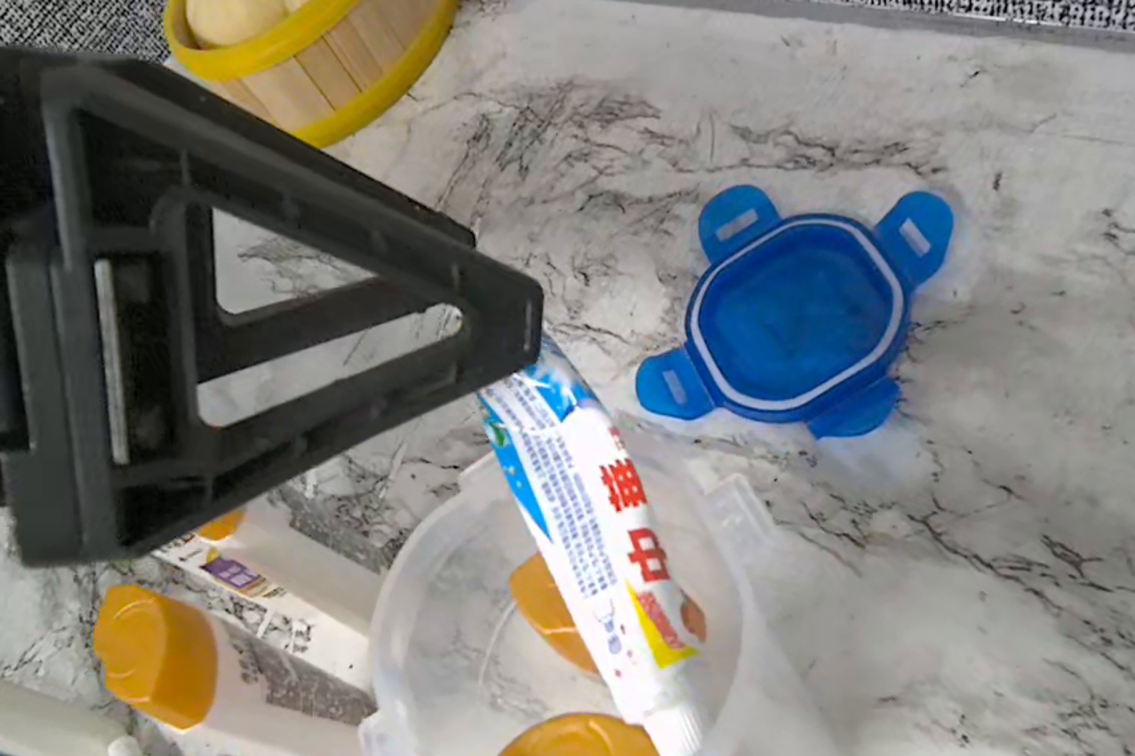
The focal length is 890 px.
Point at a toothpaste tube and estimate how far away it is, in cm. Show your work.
Position in the image: (574, 479)
Edge pixels: (553, 578), (656, 531)
Size in the image = √((656 - 553)² + (578 - 531)²) = 113 px
Actual size ≈ 2.2 cm
Distance from the camera = focal length · actual size / size in the image = 890 · 2.2 / 113 = 17.3 cm
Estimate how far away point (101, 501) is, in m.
0.13
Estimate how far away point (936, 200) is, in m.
0.34
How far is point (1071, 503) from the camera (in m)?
0.29
